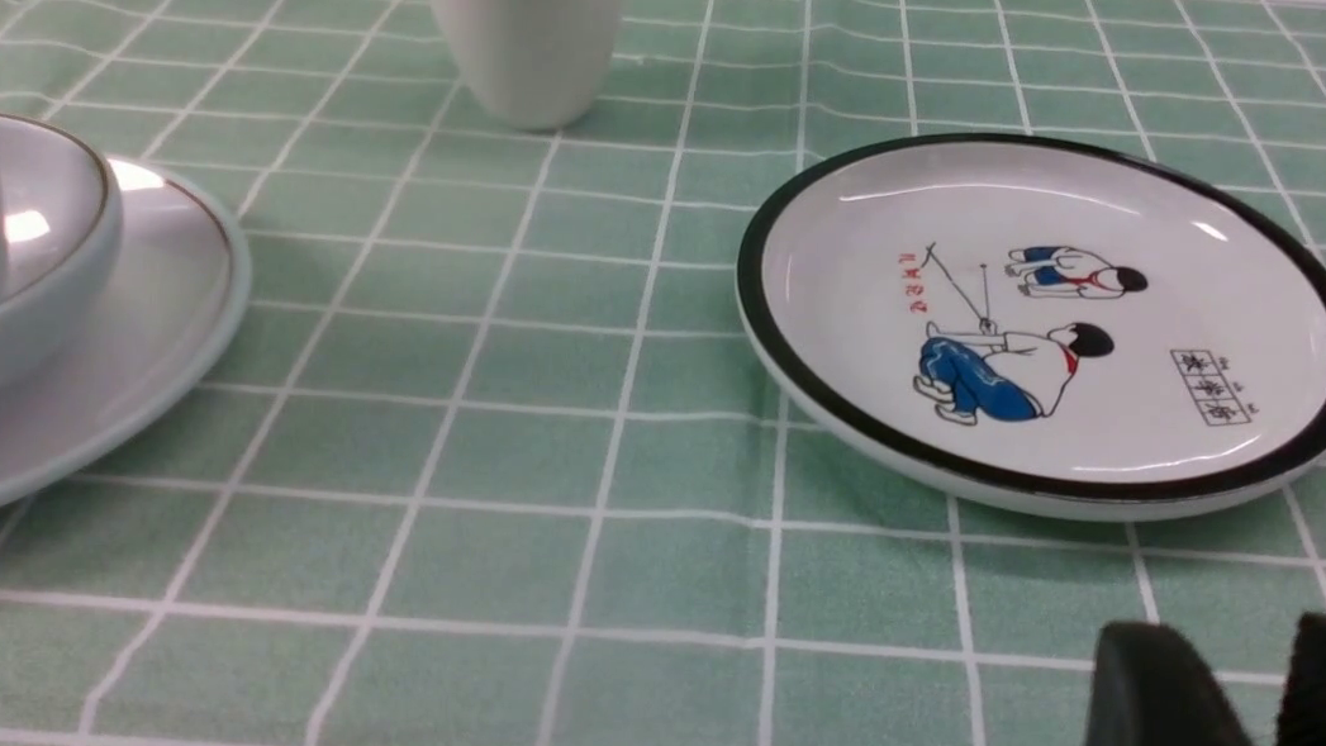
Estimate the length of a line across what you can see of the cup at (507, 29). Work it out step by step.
Actual size: about 6.4 cm
Edges: (440, 29), (619, 29)
Apparent size = 619 - 440 = 179 px
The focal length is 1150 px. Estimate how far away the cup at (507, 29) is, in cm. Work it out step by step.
Depth = focal length * actual size / apparent size = 1150 * 6.4 / 179 = 41.1 cm
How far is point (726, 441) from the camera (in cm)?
30.6
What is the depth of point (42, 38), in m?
0.45
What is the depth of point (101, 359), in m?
0.30
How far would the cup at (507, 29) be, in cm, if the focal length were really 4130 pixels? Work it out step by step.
Depth = focal length * actual size / apparent size = 4130 * 6.4 / 179 = 147.7 cm
